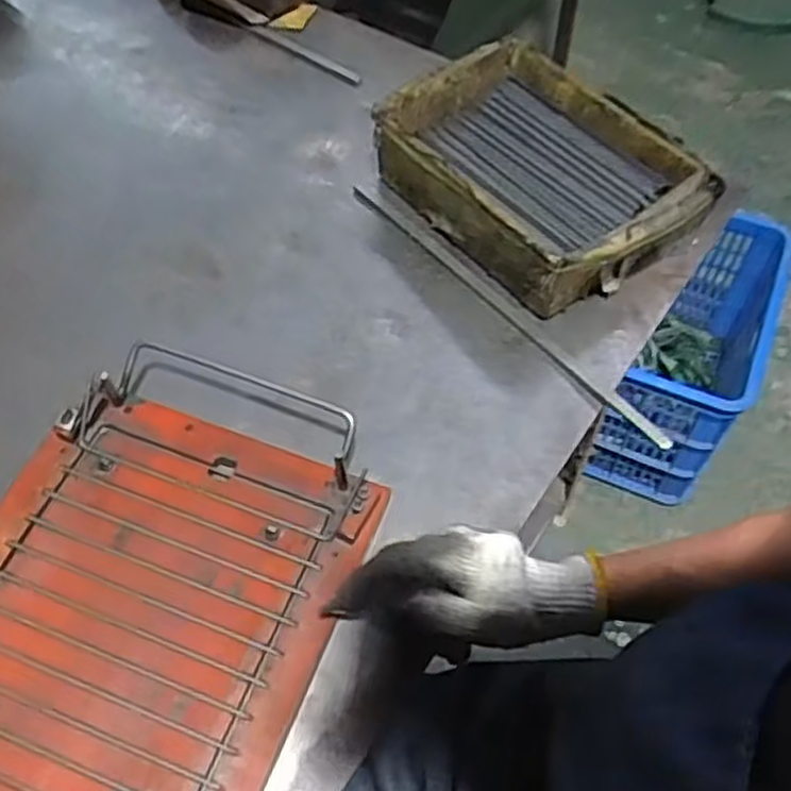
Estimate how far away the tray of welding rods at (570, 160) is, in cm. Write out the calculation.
Edge pixels: (428, 73), (651, 265)
True size ≈ 25.4 cm
Size in pixels = sqrt((651 - 428)^2 + (265 - 73)^2) = 294 px
Focal length ≈ 810 px
Depth = focal length * true size / size in pixels = 810 * 25.4 / 294 = 70.0 cm
